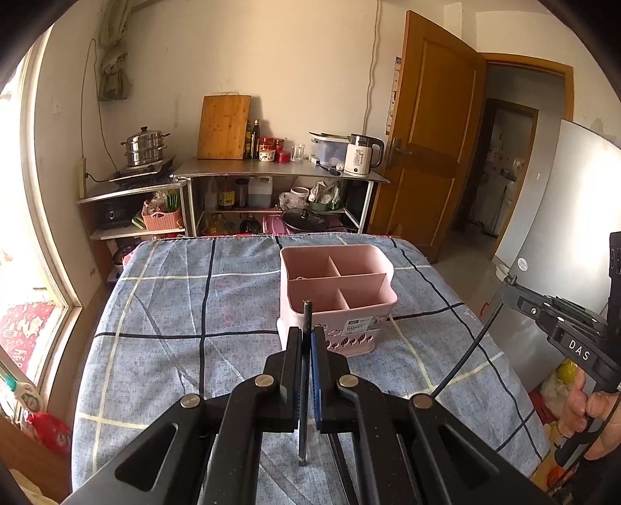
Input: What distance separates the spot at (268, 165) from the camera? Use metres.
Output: Around 1.284 metres.
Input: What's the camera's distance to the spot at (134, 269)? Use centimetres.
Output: About 44.3 centimetres from the camera.
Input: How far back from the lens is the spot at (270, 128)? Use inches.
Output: I'd say 54.2 inches.
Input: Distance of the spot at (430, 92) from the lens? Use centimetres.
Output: Somewhere near 105.1 centimetres.
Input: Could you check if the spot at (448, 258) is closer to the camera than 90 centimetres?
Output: No
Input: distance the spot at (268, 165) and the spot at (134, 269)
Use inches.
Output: It comes to 41.5 inches.
